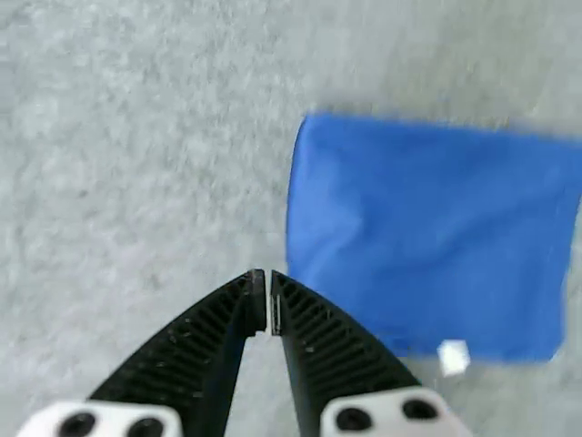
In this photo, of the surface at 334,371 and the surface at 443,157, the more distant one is the surface at 443,157.
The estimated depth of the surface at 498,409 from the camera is 11.1 inches.
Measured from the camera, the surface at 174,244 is 10.3 inches away.
